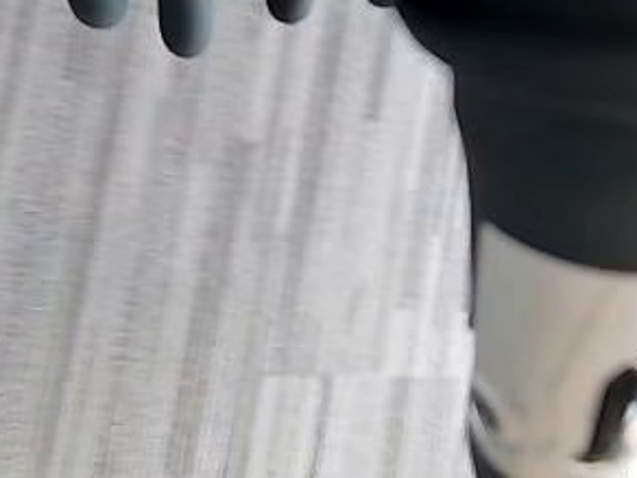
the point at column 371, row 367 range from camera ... 82.5 cm
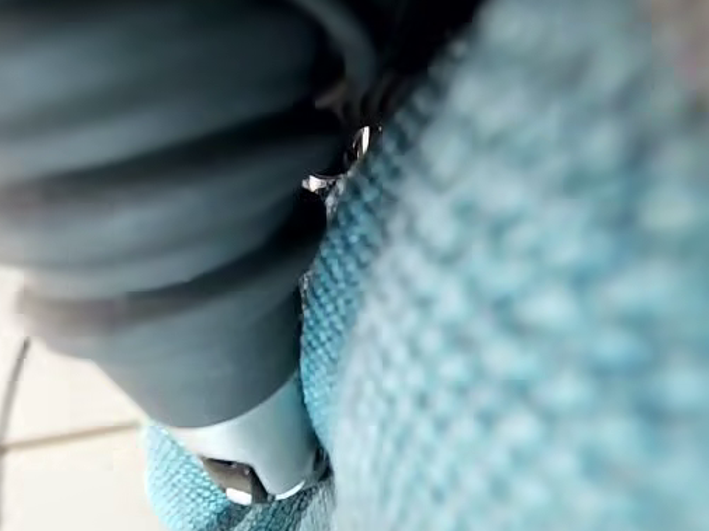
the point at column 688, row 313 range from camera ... 3.3 cm
